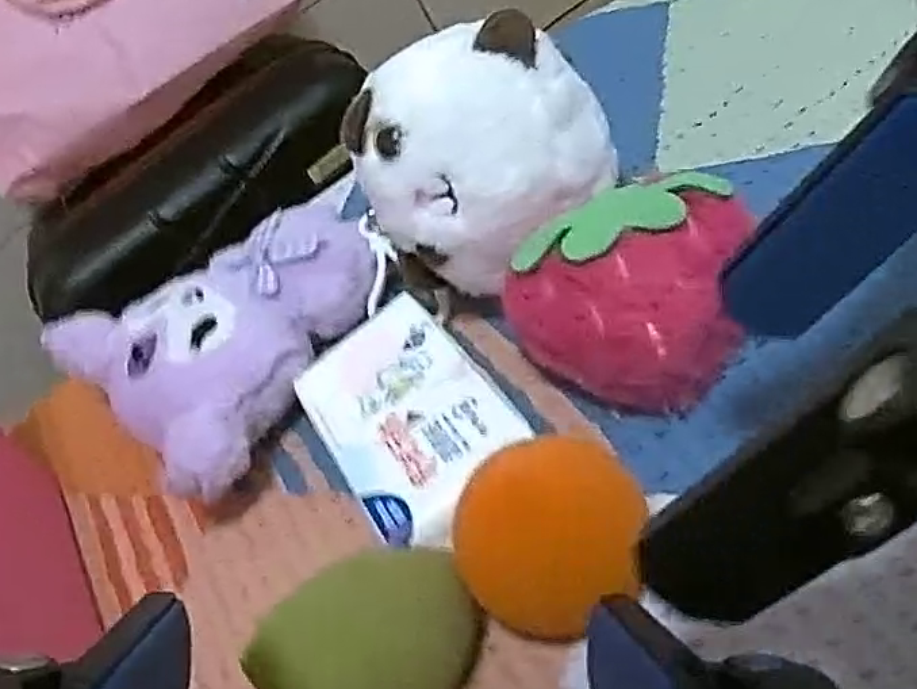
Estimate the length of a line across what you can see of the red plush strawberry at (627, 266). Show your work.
Real span ≈ 5.3 cm
Opposite edges: (611, 407), (637, 183)
Span in pixels = √((637 - 611)² + (407 - 183)²) = 226 px
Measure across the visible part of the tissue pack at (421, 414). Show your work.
Real span ≈ 4.3 cm
Opposite edges: (347, 486), (477, 361)
Span in pixels = √((477 - 347)² + (486 - 361)²) = 180 px
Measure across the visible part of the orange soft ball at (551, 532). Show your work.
Real span ≈ 3.8 cm
Opposite edges: (472, 596), (628, 472)
Span in pixels = √((628 - 472)² + (596 - 472)²) = 199 px
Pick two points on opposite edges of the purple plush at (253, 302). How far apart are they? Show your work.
Real span ≈ 9.1 cm
Opposite edges: (120, 423), (345, 220)
Span in pixels = √((345 - 120)² + (423 - 220)²) = 303 px
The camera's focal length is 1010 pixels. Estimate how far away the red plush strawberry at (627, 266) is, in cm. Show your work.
Depth = focal length · real span / span in pixels = 1010 · 5.3 / 226 = 23.7 cm
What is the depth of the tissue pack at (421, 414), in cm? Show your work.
Depth = focal length · real span / span in pixels = 1010 · 4.3 / 180 = 24.1 cm
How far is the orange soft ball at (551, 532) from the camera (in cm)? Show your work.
Depth = focal length · real span / span in pixels = 1010 · 3.8 / 199 = 19.3 cm
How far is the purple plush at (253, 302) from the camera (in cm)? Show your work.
Depth = focal length · real span / span in pixels = 1010 · 9.1 / 303 = 30.3 cm
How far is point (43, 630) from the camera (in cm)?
23.0
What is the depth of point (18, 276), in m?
0.973
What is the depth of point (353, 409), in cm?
25.4
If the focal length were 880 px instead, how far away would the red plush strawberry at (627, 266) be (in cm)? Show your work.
Depth = focal length · real span / span in pixels = 880 · 5.3 / 226 = 20.6 cm
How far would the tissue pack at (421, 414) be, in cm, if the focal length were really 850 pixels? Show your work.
Depth = focal length · real span / span in pixels = 850 · 4.3 / 180 = 20.3 cm
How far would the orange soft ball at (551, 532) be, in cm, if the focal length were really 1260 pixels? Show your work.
Depth = focal length · real span / span in pixels = 1260 · 3.8 / 199 = 24.1 cm
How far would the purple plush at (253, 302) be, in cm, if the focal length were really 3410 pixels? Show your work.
Depth = focal length · real span / span in pixels = 3410 · 9.1 / 303 = 102.4 cm
